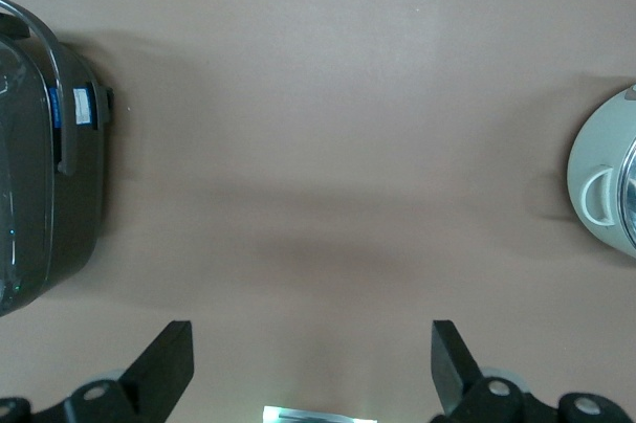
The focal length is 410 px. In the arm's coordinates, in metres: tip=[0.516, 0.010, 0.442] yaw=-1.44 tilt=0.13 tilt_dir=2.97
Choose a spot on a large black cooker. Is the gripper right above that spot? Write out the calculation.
Large black cooker: pixel (42, 161)
Going straight down, the gripper lands at: (343, 153)
Offset right in the image ≈ -0.338 m
Offset up in the image ≈ 0.022 m
Image right, in the arm's axes = (cos(yaw), sin(yaw)) = (cos(-1.44), sin(-1.44)) = (0.130, -0.991)
Image up, in the arm's axes = (-sin(yaw), cos(yaw)) = (0.991, 0.130)
Move = offset right · image right + offset up · image up = -0.338 · (0.130, -0.991) + 0.022 · (0.991, 0.130) = (-0.022, 0.338) m
Goal = tip + move = (0.516, 0.010) + (-0.022, 0.338) = (0.494, 0.348) m
Length of the move = √((-0.022)² + 0.338²) = 0.339 m
Lined up (within 0.02 m)? 0.339 ≥ 0.02, so no
